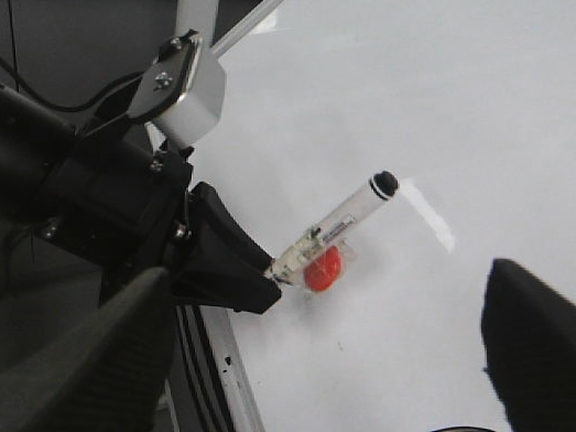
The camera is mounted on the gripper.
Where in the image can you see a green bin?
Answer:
not found
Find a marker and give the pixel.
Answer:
(335, 227)
